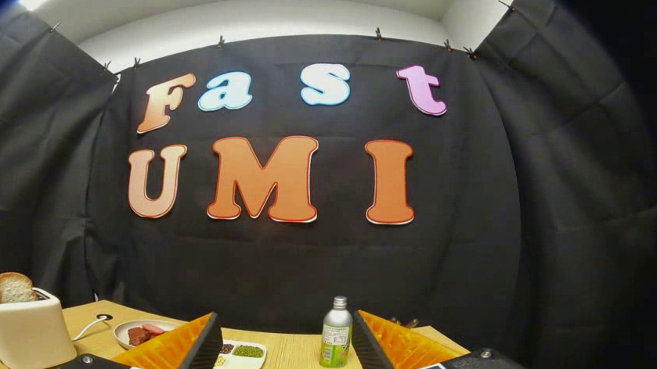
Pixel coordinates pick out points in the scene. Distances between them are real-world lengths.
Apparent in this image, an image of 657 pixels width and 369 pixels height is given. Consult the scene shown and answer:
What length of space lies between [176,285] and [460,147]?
3.985 feet

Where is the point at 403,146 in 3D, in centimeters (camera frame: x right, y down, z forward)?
(26.6, -15.5, 87.0)

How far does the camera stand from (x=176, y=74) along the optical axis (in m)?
0.994

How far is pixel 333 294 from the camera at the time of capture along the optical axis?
728mm

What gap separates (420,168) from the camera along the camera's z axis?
855mm

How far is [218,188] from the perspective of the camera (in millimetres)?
806

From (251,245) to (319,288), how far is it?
0.264 metres

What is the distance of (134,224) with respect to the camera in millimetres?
798

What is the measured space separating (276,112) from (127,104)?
2.754 feet

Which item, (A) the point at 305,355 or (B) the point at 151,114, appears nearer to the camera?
(A) the point at 305,355

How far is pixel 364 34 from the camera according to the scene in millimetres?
1129

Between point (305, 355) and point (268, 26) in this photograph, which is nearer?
point (305, 355)

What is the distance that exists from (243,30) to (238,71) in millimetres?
457

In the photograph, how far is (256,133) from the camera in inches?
34.25

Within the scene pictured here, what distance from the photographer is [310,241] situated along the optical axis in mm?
768

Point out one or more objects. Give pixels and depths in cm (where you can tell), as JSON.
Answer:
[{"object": "white toaster", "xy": [23, 334]}, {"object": "green-labelled metal bottle", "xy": [335, 334], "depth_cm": 39.8}]

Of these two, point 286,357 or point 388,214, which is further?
point 388,214

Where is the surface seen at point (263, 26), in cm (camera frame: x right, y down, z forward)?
(-30.5, -102.5, 113.9)
